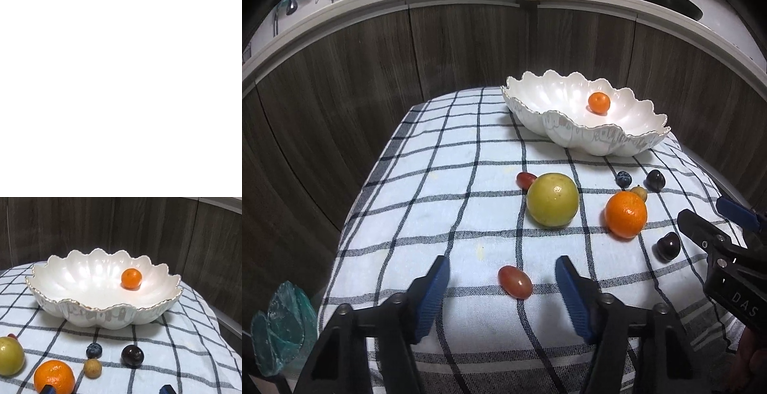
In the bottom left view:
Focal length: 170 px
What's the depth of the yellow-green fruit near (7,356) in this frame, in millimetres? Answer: The depth is 157 millimetres.
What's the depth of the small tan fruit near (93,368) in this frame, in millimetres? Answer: The depth is 180 millimetres.
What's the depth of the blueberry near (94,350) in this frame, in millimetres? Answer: The depth is 213 millimetres.
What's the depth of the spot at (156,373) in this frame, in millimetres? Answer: The depth is 203 millimetres.
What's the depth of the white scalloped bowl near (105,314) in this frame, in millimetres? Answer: The depth is 210 millimetres.
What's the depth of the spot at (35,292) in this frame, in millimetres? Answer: The depth is 222 millimetres.
